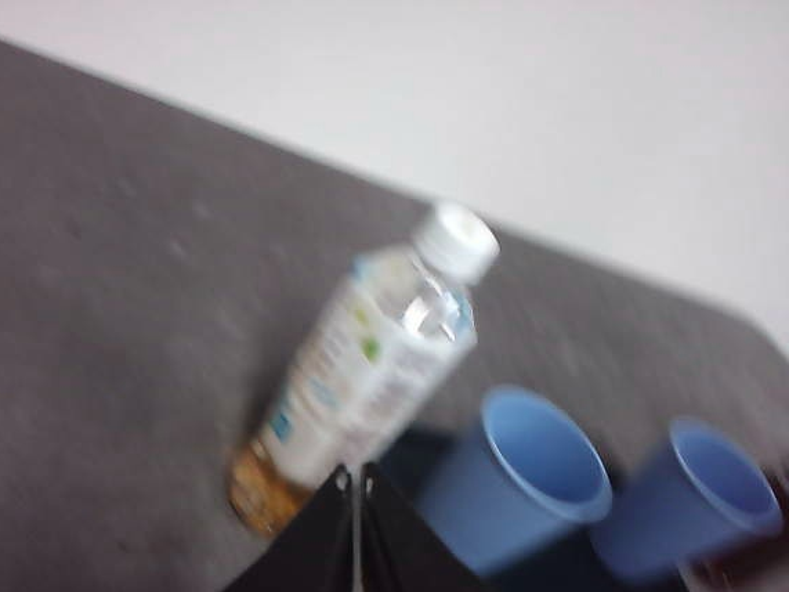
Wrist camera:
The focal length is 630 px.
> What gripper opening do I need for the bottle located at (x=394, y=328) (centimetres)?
Approximately 6.4 centimetres.
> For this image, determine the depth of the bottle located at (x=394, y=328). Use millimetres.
The depth is 270 millimetres.
